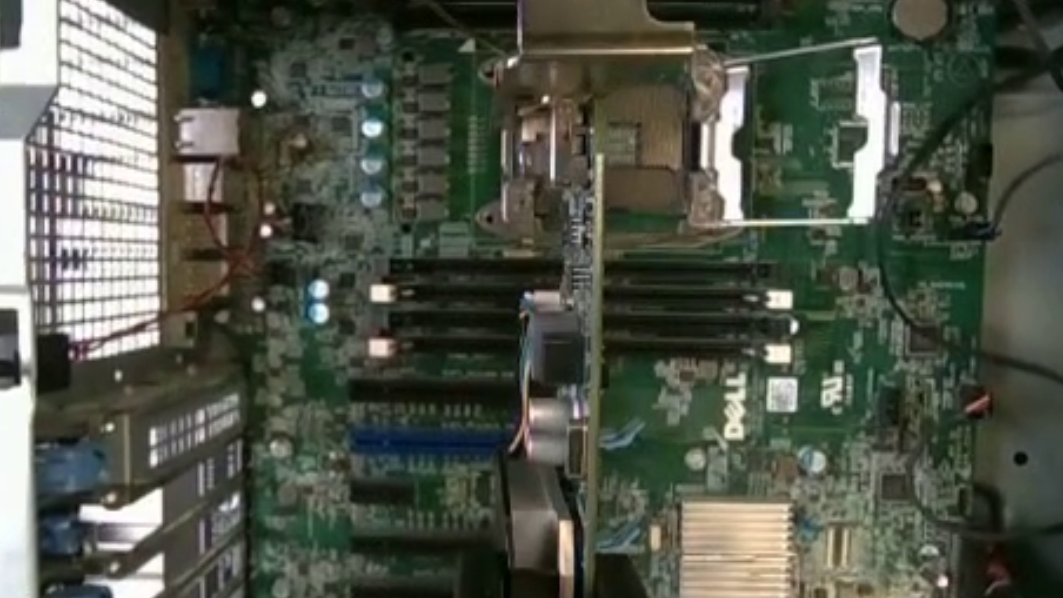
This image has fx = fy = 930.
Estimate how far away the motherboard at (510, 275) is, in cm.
35.5
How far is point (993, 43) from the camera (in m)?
0.341
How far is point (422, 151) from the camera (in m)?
0.354
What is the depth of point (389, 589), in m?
0.369
